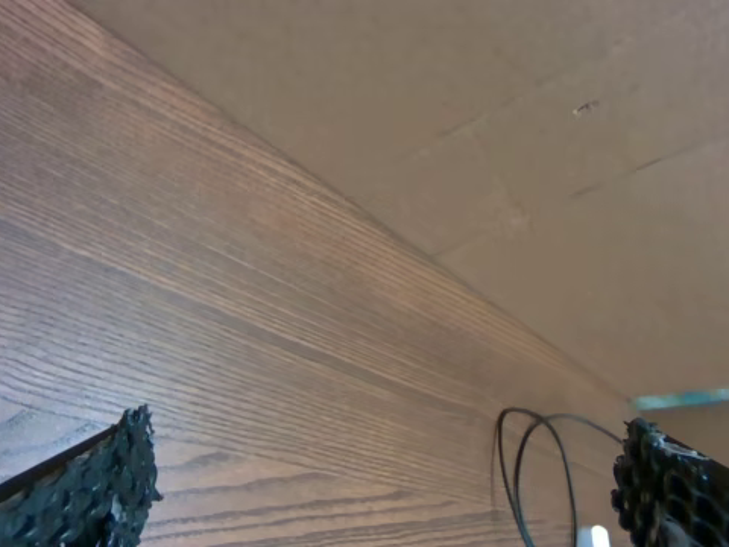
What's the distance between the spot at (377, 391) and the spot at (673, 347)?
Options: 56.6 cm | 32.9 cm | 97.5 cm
56.6 cm
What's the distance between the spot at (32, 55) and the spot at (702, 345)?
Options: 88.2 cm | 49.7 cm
88.2 cm
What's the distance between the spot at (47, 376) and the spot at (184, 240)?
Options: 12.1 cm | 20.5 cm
12.1 cm
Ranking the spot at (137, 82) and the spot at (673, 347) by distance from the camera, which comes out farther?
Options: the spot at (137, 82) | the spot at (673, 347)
the spot at (673, 347)
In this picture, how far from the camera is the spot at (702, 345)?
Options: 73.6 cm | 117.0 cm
73.6 cm
